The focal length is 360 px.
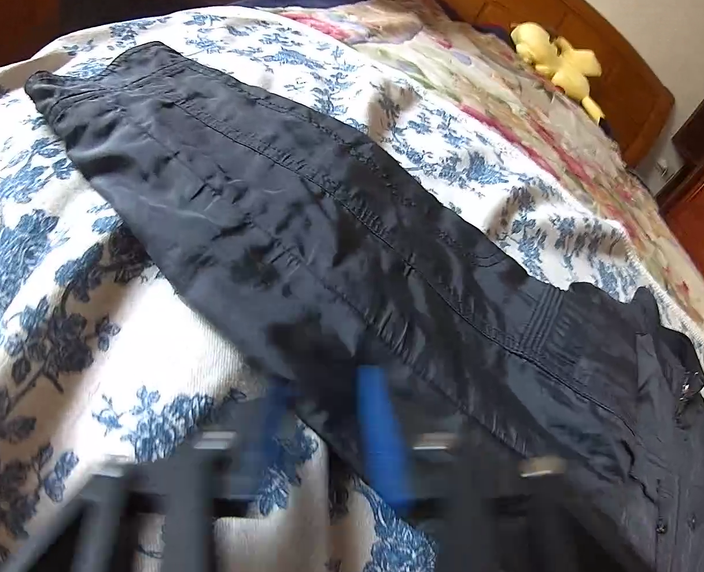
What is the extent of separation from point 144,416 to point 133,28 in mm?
330

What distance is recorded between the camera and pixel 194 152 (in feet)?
0.461

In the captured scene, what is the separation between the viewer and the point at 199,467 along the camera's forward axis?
0.063 m

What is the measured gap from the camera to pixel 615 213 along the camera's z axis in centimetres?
59.9

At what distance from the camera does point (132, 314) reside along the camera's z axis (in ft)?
0.354

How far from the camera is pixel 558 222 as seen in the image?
0.306 metres

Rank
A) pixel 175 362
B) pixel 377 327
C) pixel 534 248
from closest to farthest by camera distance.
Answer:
1. pixel 175 362
2. pixel 377 327
3. pixel 534 248

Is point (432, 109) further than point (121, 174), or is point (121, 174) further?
point (432, 109)

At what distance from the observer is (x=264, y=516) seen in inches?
3.38

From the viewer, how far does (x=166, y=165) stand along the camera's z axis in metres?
0.132

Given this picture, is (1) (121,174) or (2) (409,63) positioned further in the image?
(2) (409,63)

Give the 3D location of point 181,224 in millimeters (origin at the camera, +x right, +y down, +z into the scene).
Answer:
(-64, -23, 122)

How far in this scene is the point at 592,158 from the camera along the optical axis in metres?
0.879

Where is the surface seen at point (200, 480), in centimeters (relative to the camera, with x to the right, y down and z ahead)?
(-3.0, 3.9, 5.9)

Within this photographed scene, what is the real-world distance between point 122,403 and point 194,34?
311 mm

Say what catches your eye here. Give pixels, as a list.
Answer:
- blue-flowered bedspread [15,255]

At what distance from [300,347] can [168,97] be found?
6.04 inches

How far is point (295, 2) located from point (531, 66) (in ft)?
3.221
